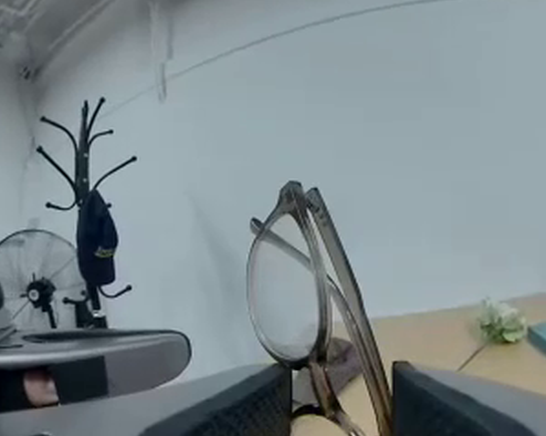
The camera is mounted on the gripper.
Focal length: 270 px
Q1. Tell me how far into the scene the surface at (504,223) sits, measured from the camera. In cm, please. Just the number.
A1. 92.5

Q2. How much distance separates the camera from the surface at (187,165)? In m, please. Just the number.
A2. 1.603

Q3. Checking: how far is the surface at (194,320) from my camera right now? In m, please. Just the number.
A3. 1.577

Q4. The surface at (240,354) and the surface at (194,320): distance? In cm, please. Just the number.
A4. 33.5

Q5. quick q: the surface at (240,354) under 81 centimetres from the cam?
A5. No

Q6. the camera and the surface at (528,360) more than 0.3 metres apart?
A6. Yes

